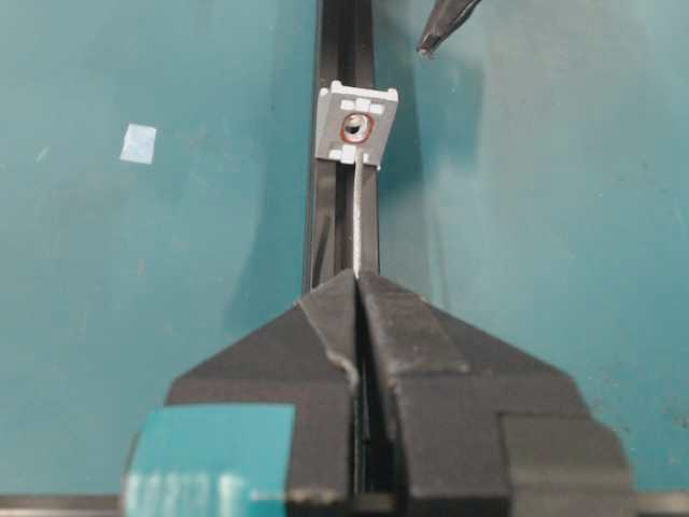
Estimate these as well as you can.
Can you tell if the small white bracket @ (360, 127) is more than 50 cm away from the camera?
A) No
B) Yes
A
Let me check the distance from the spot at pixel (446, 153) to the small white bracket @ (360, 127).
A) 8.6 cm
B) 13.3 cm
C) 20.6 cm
A
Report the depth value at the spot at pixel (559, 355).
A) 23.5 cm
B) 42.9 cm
A
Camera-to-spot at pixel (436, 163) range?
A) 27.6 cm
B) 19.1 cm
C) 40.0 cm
A
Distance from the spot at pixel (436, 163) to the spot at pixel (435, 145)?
1.0 cm
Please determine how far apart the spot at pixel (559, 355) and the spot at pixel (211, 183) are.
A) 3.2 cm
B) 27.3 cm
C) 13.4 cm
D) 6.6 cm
C
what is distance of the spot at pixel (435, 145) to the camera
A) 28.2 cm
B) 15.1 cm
A
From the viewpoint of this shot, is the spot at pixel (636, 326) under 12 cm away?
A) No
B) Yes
A
